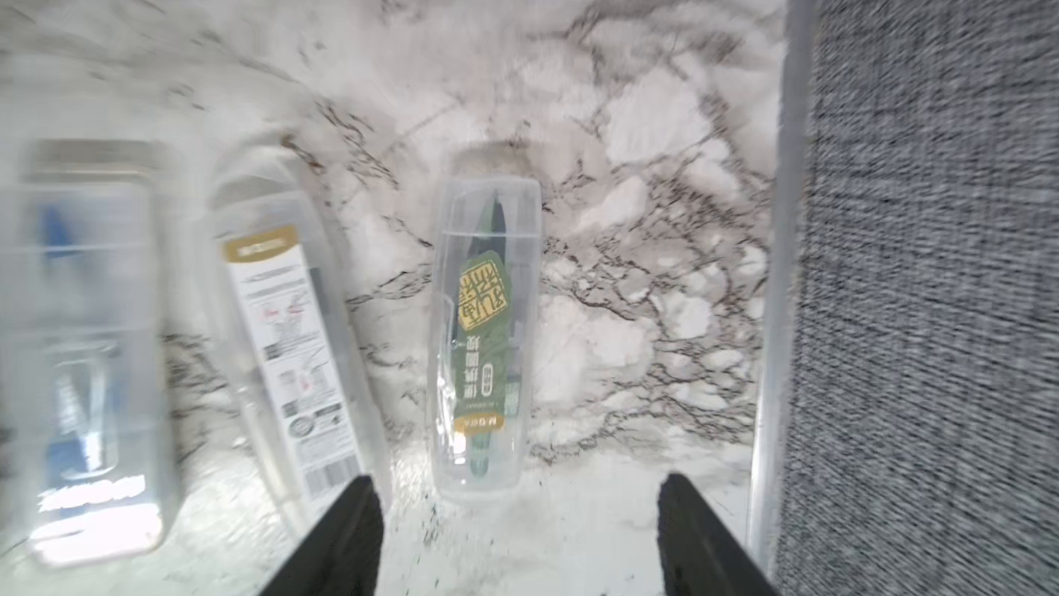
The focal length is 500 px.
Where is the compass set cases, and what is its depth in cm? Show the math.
Location: (489, 334)
Edge pixels: (475, 501), (491, 176)
Apparent span = √((491 − 475)² + (501 − 176)²) = 325 px
True span ≈ 13.6 cm
Distance from the camera = focal length × true span ÷ apparent span = 500 × 13.6 ÷ 325 = 20.9 cm
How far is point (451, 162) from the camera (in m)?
0.204
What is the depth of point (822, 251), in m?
0.281
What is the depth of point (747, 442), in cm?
27.5
